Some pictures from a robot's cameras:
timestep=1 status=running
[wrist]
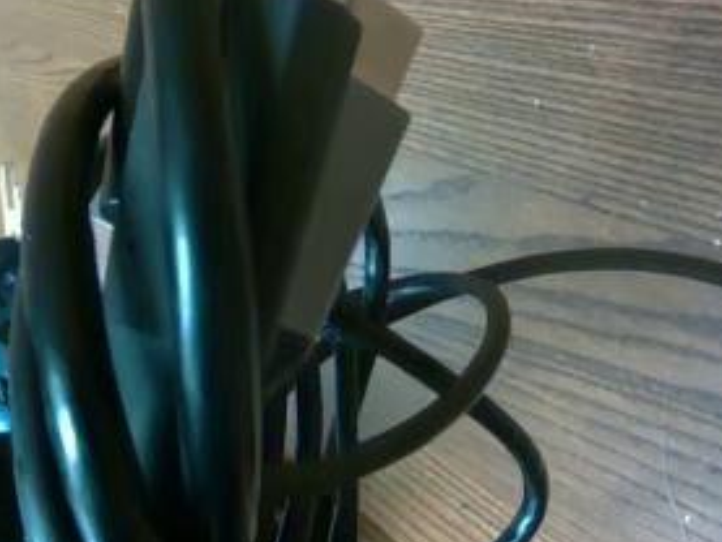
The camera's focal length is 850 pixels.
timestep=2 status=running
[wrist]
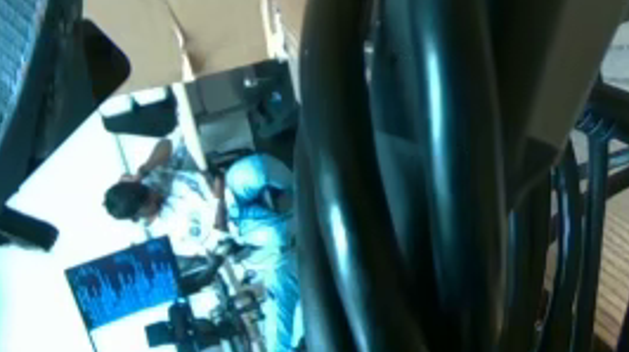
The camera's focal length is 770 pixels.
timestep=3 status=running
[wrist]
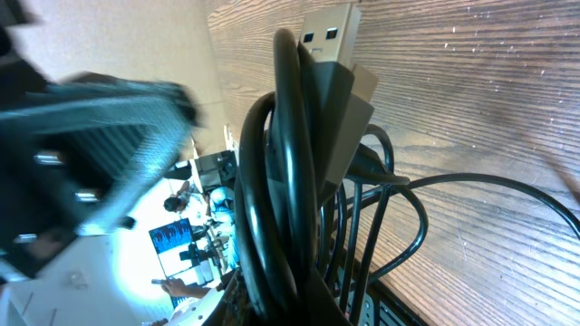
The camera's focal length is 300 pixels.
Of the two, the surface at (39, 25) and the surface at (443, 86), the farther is the surface at (39, 25).
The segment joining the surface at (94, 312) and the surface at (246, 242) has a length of 416.8 cm.
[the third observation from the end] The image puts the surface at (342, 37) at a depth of 8.8 cm.
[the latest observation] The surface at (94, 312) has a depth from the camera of 323.8 cm.
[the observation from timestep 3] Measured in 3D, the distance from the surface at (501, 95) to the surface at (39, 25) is 84.5 cm.
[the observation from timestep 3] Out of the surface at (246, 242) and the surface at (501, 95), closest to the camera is the surface at (246, 242).
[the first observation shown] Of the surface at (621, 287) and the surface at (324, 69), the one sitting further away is the surface at (621, 287).
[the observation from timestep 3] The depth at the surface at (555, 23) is 14.9 cm.
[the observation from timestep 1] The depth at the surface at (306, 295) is 9.6 cm.
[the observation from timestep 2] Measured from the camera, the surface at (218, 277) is 299.5 cm away.
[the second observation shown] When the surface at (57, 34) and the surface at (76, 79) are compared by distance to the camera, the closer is the surface at (57, 34).
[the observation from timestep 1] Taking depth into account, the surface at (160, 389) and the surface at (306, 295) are 2.4 cm apart.
